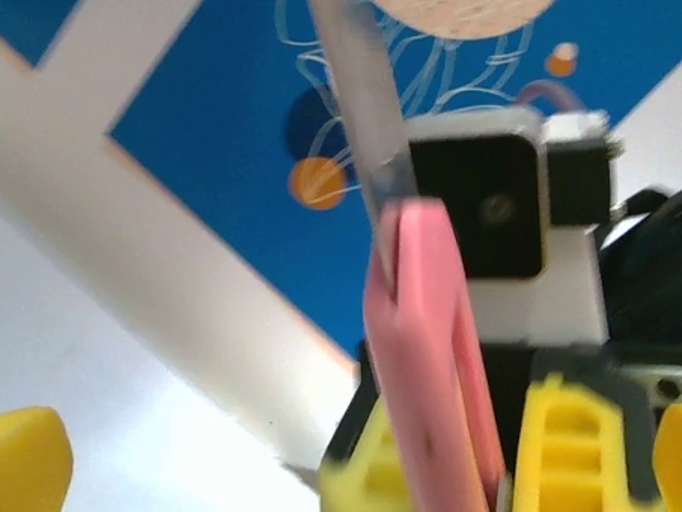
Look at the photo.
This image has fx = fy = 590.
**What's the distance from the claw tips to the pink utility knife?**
Estimated at 3.5 cm.

